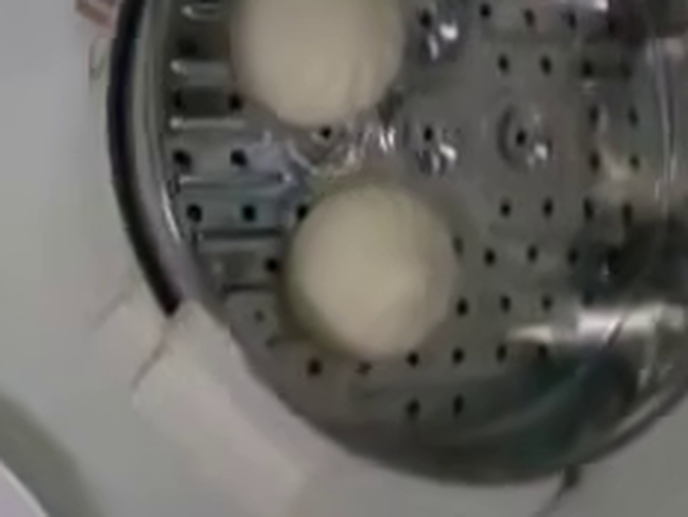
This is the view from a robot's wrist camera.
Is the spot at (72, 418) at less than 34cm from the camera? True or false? False.
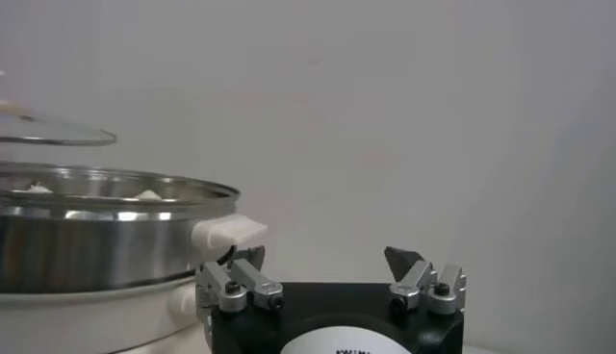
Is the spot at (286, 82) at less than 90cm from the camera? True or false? True.
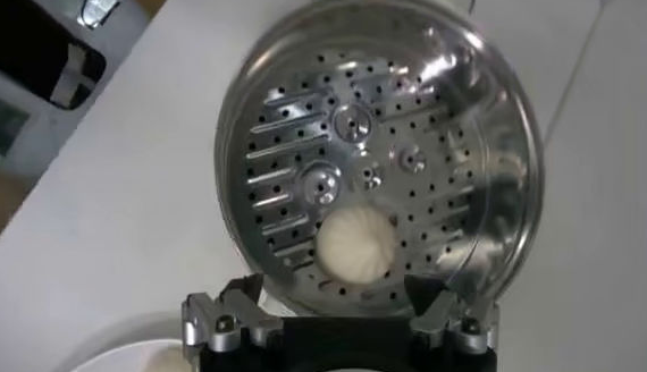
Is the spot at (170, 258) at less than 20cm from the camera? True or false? False.
